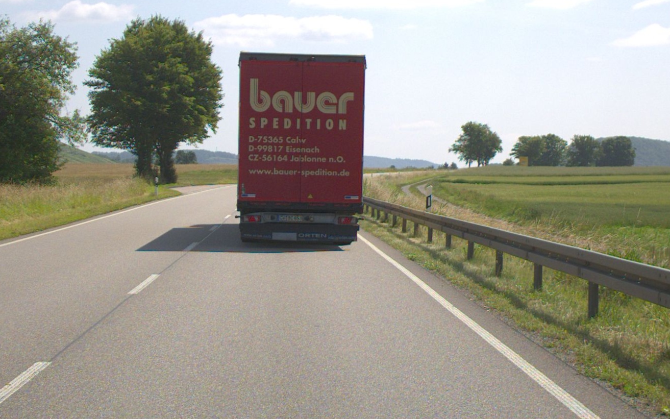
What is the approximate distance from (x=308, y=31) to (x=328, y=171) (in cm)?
281

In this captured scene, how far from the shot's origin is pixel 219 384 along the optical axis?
497 inches

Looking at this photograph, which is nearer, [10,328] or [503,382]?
[503,382]

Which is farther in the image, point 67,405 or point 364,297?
point 364,297

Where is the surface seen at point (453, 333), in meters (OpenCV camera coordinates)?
(1.15, 1.19, 16.93)

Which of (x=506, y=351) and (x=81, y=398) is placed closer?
(x=81, y=398)

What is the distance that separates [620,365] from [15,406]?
5129 mm

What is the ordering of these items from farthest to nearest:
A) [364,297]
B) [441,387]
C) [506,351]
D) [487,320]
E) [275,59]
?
[275,59] > [364,297] > [487,320] > [506,351] > [441,387]

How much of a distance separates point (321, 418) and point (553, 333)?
21.4 ft

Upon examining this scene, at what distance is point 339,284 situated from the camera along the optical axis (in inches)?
954

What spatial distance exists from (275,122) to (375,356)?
20.2m

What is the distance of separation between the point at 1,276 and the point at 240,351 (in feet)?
34.7

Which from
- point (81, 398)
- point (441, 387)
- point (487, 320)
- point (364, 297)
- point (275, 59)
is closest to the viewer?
point (81, 398)

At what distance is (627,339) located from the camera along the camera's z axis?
15.7 metres

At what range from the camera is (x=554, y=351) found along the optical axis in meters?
15.3

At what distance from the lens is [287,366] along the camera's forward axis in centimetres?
1373

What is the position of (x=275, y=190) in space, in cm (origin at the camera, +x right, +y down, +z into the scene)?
(-118, -37, 3455)

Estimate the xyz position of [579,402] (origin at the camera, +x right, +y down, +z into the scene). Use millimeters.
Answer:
(1650, 1296, 11820)

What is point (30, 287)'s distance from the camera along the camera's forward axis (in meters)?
22.3

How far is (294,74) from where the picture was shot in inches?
1358

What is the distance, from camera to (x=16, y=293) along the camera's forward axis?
21.5m

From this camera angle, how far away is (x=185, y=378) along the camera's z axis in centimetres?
1292

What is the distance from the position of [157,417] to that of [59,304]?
8.81 metres
